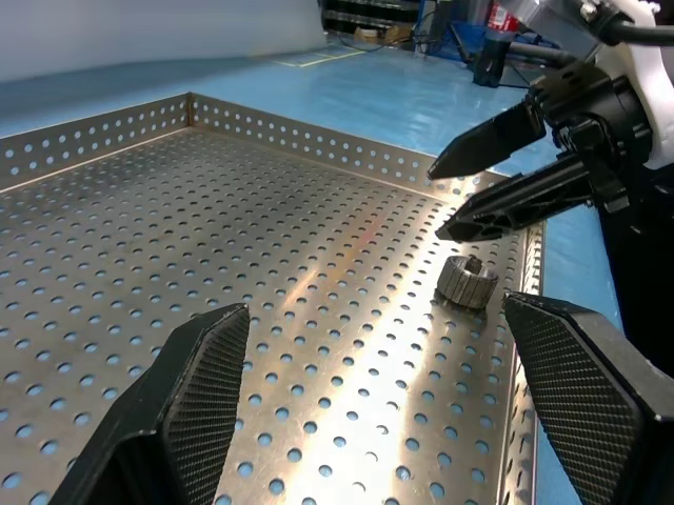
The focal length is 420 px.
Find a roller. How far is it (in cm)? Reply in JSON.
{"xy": [467, 281], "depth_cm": 24.3}
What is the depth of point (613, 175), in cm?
17.3
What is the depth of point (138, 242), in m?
0.27
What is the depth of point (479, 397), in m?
0.20
